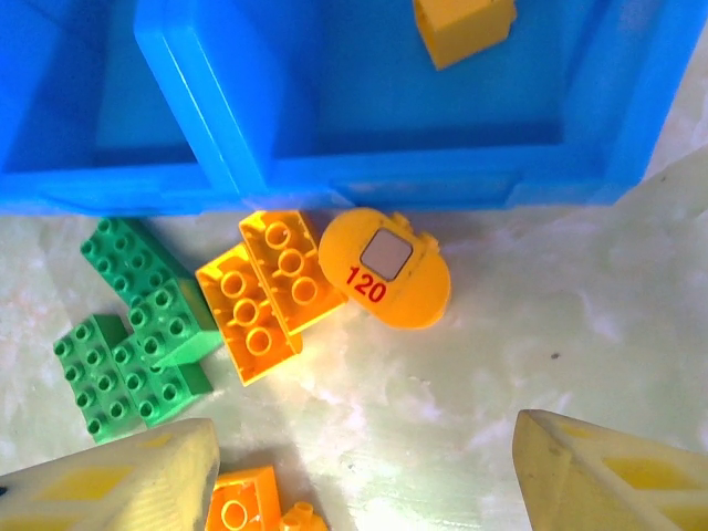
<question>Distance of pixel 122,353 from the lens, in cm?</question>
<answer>Maybe 22.9 cm.</answer>
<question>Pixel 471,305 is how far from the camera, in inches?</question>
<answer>I'd say 8.2 in.</answer>
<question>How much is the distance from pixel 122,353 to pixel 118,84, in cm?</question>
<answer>Approximately 17.4 cm.</answer>
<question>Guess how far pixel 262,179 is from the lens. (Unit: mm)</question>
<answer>177 mm.</answer>
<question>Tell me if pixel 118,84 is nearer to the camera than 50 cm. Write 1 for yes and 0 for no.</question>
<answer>1</answer>
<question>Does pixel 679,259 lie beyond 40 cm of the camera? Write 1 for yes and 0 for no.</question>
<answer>0</answer>
